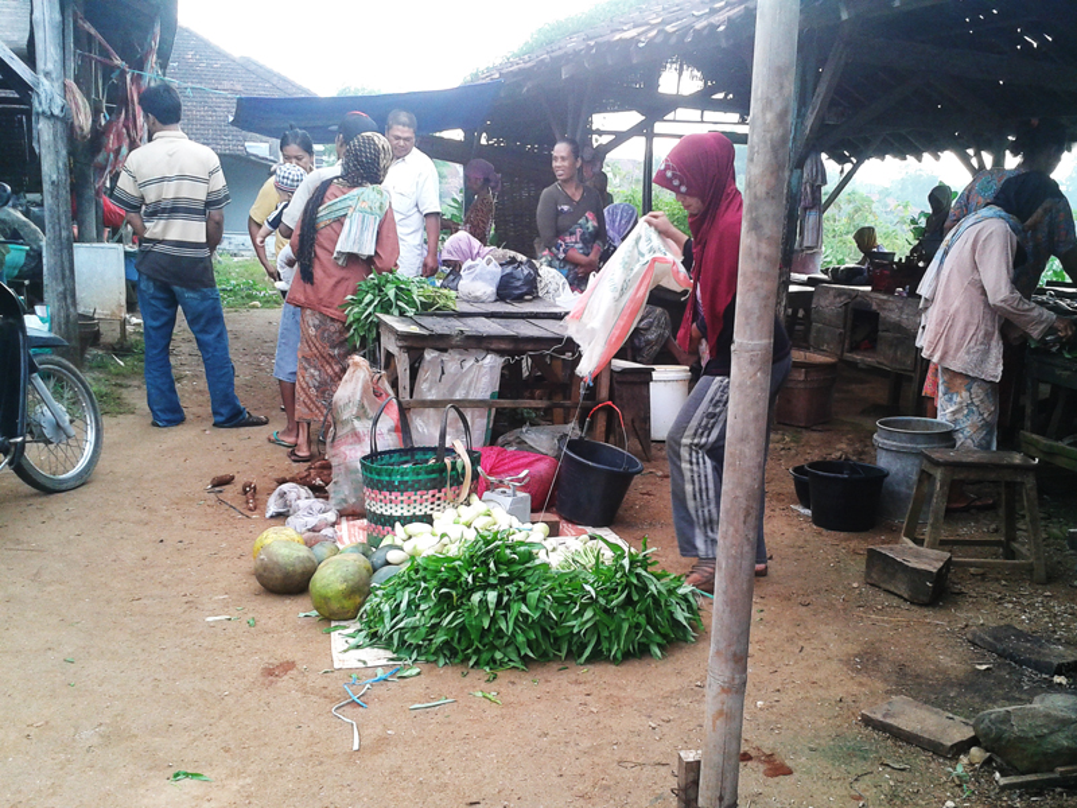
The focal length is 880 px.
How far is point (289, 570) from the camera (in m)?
3.654
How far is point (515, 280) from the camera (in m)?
5.918
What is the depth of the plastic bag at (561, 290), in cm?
625.0
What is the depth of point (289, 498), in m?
4.656
